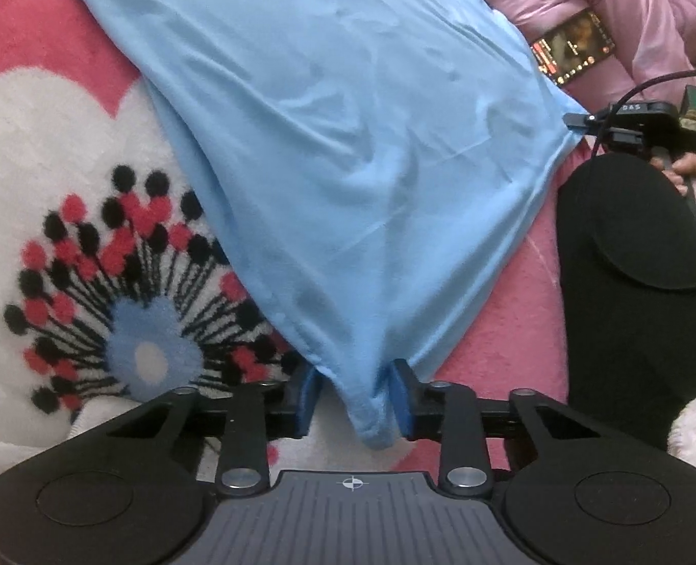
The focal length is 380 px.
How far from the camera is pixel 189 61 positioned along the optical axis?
135 millimetres

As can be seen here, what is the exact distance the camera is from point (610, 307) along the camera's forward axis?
9.07 inches

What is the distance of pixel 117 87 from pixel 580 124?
0.440 metres

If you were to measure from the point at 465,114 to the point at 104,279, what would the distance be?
0.230 metres

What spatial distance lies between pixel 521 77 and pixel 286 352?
13.58 inches

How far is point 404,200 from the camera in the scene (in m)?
0.183

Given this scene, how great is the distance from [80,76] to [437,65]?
0.724 ft

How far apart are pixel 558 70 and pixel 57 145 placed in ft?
1.731

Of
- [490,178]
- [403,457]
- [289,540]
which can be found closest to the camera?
[289,540]

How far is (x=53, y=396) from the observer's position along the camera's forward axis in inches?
3.98

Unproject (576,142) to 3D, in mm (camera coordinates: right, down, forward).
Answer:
(263, -162, 367)

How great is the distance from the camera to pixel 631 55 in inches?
14.65

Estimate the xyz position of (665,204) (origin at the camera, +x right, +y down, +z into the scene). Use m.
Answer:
(0.256, -0.062, 0.228)

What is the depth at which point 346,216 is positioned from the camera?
0.164m

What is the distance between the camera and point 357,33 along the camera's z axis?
0.651 ft

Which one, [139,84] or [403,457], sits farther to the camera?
[403,457]

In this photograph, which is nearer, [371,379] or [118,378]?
[118,378]

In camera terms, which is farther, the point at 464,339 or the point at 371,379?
the point at 464,339

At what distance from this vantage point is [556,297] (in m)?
0.262

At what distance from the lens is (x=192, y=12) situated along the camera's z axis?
0.141 metres

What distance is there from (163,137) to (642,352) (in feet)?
0.982

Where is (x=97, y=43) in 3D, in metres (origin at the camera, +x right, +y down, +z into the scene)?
(-0.111, -0.105, 0.118)

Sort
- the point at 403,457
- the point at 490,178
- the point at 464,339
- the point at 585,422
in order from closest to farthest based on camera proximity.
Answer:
the point at 585,422 → the point at 403,457 → the point at 464,339 → the point at 490,178
